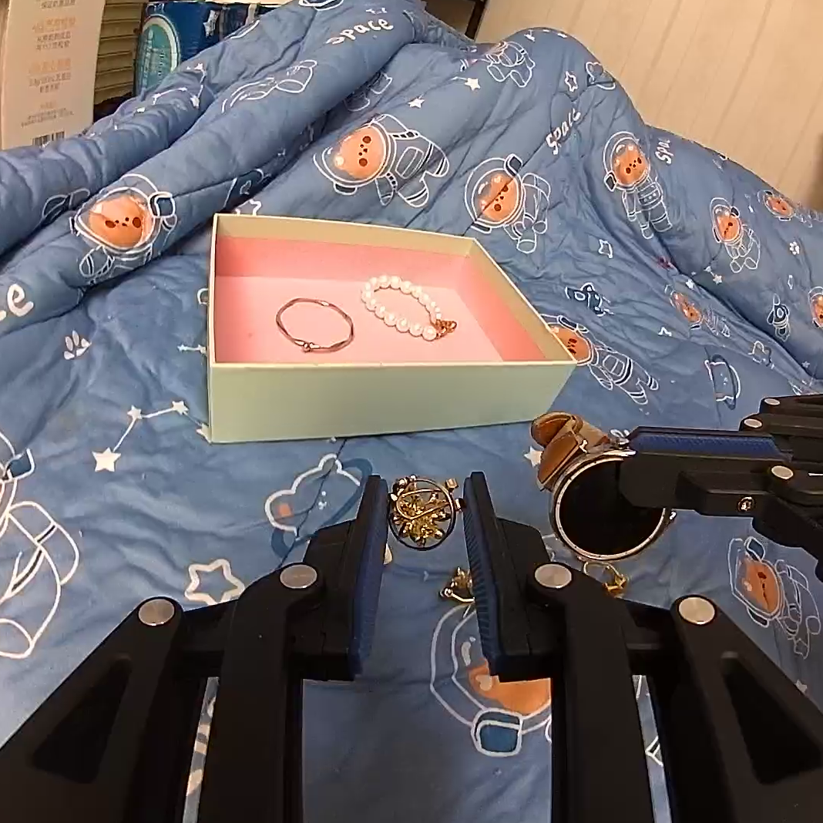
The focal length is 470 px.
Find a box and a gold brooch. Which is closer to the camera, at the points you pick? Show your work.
Box: pixel (499, 370), depth ≈ 24.5 cm
Gold brooch: pixel (422, 505), depth ≈ 12.0 cm
Comparison: 12.0 < 24.5
Answer: gold brooch
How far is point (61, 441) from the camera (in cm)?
16.2
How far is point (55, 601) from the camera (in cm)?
11.3
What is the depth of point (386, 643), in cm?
15.8
